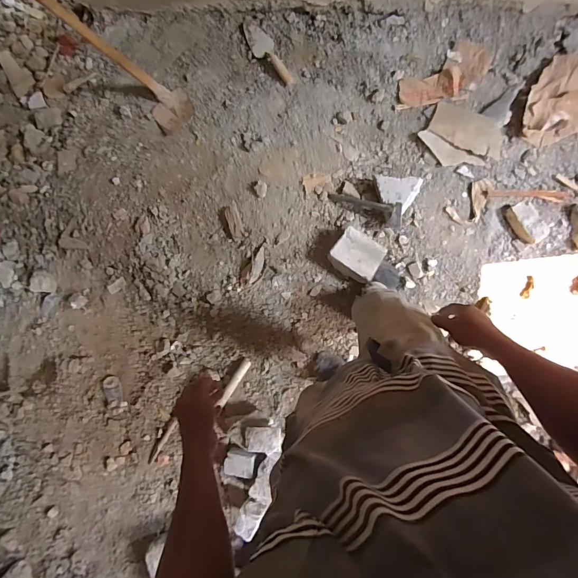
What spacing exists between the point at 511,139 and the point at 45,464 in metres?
2.063

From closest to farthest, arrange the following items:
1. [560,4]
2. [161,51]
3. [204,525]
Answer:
[204,525]
[560,4]
[161,51]

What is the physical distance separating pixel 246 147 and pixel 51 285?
0.942 metres

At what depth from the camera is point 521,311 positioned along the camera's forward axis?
118.0cm

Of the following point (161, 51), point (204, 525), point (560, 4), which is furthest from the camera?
point (161, 51)

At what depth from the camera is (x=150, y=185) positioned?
144.4 centimetres

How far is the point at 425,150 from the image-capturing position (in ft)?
4.096

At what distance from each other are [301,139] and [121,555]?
1.648 metres

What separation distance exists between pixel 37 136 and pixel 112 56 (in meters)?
0.638

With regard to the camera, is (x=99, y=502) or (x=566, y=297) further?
(x=99, y=502)

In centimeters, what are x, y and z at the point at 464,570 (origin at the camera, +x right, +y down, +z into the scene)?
(9.1, 14.4, 19.5)

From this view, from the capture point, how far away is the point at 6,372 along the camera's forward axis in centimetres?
147.8

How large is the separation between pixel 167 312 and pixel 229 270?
0.286 metres

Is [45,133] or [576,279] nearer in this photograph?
[576,279]

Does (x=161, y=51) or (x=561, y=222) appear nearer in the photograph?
(x=561, y=222)

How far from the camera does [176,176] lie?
143.0 centimetres

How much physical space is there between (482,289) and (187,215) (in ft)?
3.595

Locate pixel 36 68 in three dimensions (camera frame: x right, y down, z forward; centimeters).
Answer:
(-112.4, -98.8, 156.5)

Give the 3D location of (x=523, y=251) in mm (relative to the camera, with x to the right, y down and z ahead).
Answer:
(785, -129, 1176)

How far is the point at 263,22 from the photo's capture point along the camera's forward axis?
4.359 feet

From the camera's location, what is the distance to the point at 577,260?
114.9 centimetres

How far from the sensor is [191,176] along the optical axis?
141.8cm

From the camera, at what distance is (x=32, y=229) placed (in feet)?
4.943
